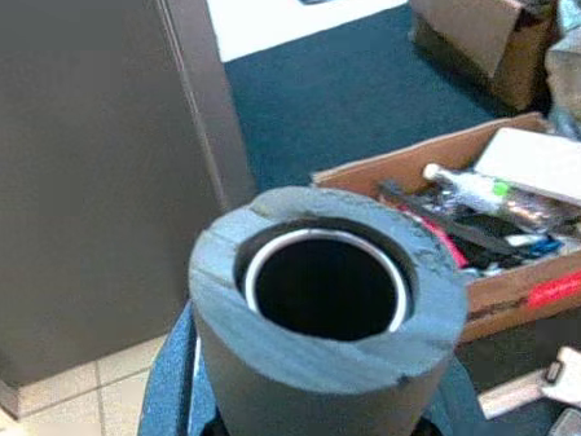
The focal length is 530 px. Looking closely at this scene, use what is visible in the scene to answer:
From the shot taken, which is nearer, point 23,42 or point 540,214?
point 23,42

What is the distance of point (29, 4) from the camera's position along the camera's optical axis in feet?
1.78

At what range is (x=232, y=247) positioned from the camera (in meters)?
0.06

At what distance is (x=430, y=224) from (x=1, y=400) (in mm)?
794

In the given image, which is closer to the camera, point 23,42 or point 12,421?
point 23,42

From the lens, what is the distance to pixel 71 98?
629 millimetres

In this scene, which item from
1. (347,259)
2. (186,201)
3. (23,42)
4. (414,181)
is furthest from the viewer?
(414,181)

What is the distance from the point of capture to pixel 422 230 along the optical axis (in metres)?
0.07

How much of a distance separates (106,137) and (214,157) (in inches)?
6.13

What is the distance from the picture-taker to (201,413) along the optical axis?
0.227 ft

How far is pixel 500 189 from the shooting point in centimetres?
94.0

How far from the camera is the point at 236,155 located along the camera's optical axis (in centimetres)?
77.0

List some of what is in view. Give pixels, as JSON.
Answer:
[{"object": "broom handle", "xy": [330, 331]}]

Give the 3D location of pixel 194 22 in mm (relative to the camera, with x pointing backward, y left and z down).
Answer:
(-620, 116, -238)

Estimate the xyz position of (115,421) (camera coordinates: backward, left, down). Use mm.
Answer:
(-878, 293, 340)

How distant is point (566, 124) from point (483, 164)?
5.69 inches

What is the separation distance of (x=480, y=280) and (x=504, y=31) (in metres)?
0.68

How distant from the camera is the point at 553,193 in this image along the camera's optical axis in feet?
2.92
